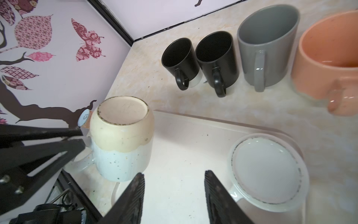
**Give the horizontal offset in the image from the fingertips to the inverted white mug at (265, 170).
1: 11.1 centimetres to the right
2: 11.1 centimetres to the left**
1: 11.1 centimetres to the right

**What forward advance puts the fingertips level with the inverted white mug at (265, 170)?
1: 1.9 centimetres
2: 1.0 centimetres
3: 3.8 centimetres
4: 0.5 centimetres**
3: 3.8 centimetres

